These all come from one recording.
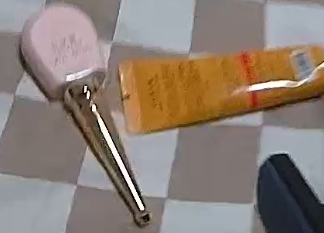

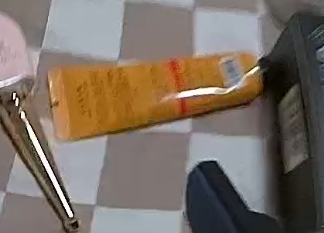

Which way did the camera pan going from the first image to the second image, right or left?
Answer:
Right.
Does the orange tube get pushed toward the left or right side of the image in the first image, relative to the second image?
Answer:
Right.
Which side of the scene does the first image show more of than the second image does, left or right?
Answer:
Left.
